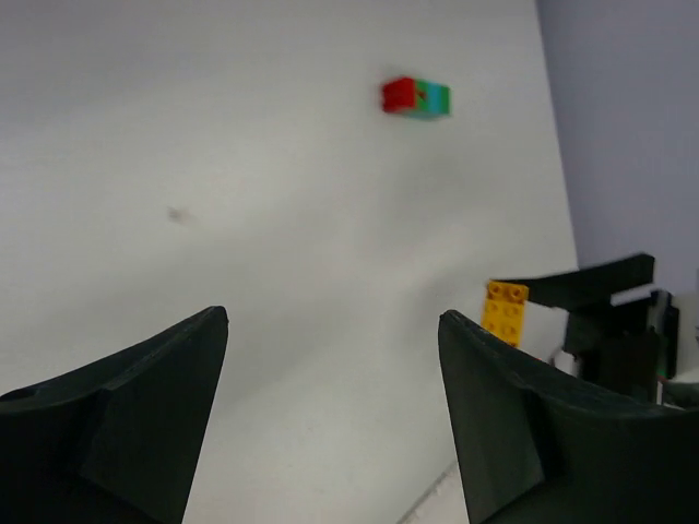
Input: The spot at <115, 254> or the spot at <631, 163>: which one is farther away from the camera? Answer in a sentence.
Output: Between the spot at <115, 254> and the spot at <631, 163>, the object deeper in the scene is the spot at <631, 163>.
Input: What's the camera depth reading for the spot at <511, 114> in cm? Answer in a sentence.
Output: Looking through the camera, the spot at <511, 114> is about 61.0 cm away.
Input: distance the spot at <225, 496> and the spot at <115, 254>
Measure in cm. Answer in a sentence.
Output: Between the spot at <225, 496> and the spot at <115, 254>, the distance is 23.5 cm.
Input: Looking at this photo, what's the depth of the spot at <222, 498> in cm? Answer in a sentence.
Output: The spot at <222, 498> appears at a camera distance of 38.2 cm.
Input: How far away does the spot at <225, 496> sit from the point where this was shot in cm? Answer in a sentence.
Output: From the look of it, the spot at <225, 496> is 38.4 cm from the camera.
